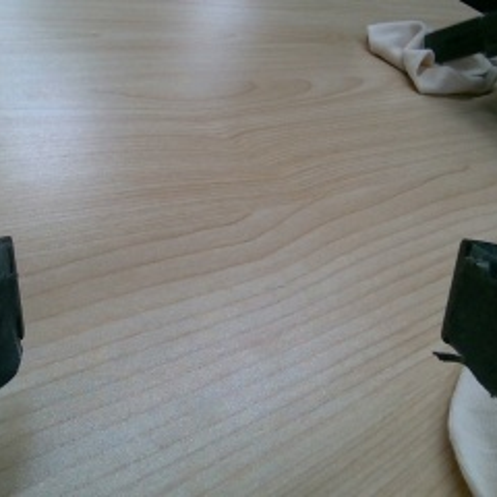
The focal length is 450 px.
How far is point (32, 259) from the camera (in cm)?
13.9
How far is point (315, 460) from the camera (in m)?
0.117
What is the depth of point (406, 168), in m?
0.238
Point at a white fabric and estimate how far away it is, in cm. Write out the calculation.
Location: (469, 75)
Opposite edges: (366, 29), (488, 92)
Apparent span = √((488 − 366)² + (92 − 29)²) = 137 px
Physical span ≈ 10.4 cm
Depth = focal length × physical span ÷ apparent span = 450 × 10.4 ÷ 137 = 34.2 cm
